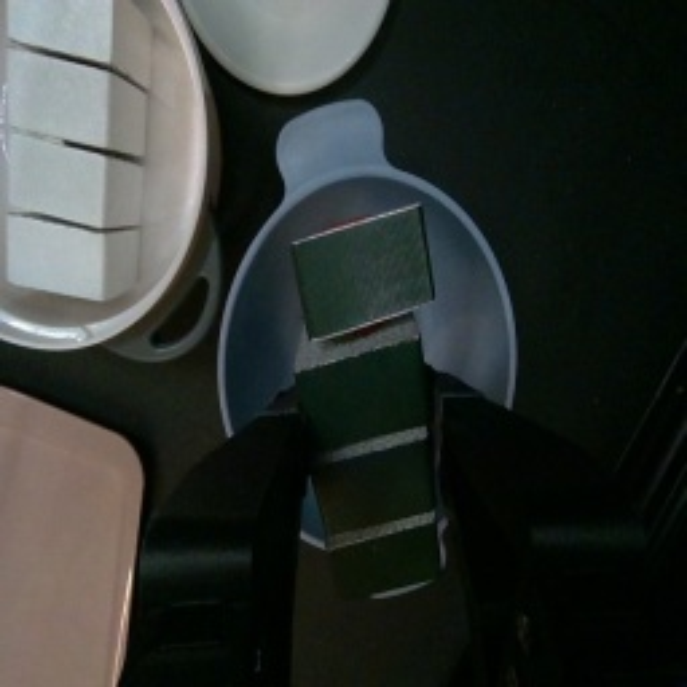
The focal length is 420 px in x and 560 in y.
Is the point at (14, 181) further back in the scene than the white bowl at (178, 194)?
No
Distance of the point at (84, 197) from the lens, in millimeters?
163 mm
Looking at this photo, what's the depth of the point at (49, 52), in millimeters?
155 mm
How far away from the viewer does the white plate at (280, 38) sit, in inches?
7.6 in
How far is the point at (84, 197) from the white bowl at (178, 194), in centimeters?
3.8 cm
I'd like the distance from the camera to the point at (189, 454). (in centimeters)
22.2 cm
